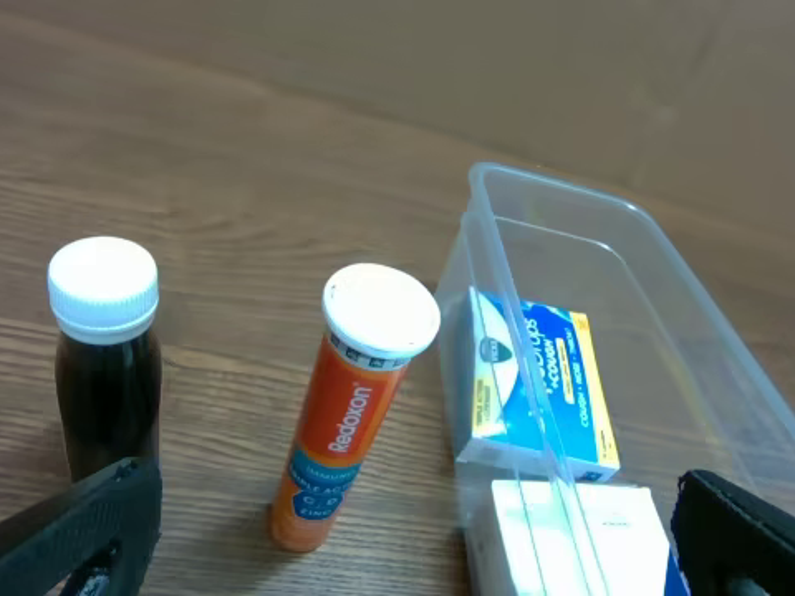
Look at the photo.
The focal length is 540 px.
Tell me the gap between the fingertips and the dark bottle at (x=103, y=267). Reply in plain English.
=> It's 120 millimeters.
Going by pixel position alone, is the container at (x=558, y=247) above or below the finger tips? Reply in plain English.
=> In the picture, the container at (x=558, y=247) is above the finger tips.
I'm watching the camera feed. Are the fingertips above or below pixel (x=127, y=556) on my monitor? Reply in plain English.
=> The fingertips appear above pixel (x=127, y=556) in the camera image.
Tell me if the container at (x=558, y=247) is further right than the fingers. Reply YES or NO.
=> YES.
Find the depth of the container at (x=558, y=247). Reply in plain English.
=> 367 millimeters from the camera.
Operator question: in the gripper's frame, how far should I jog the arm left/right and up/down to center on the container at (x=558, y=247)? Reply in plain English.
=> Go 97 millimeters to the right and 57 millimeters down.
